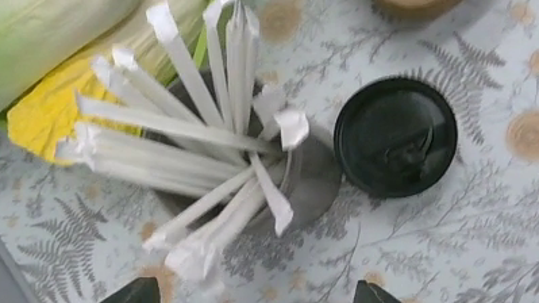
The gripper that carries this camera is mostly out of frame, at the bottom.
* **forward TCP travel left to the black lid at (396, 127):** 23.8cm.
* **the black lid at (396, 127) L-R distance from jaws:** Right: 10.4cm.
